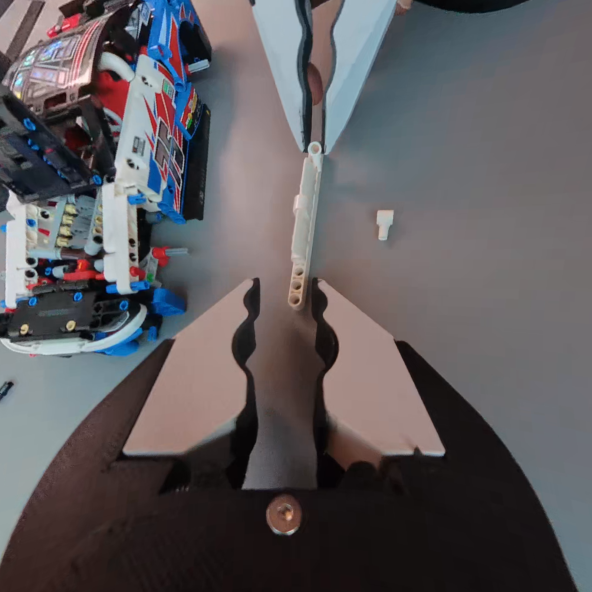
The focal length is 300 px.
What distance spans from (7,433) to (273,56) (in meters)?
0.268

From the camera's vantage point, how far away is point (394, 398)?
7.5cm

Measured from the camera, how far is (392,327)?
147 mm

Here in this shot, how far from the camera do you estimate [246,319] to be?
10.3cm

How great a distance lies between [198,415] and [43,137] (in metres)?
0.167

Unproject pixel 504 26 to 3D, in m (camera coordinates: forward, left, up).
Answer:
(0.189, -0.122, 0.158)

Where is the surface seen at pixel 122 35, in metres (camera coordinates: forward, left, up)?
(0.183, 0.104, 0.155)

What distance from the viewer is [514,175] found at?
15.7cm

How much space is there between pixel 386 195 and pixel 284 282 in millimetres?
75

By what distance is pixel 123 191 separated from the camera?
17.0 cm

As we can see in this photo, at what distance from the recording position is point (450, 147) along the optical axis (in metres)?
0.172

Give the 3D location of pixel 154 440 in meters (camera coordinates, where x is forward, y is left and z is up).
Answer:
(0.063, 0.031, -0.032)

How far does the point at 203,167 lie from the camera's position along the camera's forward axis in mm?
210

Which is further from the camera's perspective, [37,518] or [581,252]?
[581,252]

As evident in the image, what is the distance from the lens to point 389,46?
0.208 m

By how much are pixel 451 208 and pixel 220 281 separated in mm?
132

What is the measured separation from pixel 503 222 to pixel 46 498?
19.2 cm

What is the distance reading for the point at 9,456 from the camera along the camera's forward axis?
0.570 ft

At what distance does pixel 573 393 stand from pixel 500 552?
106mm
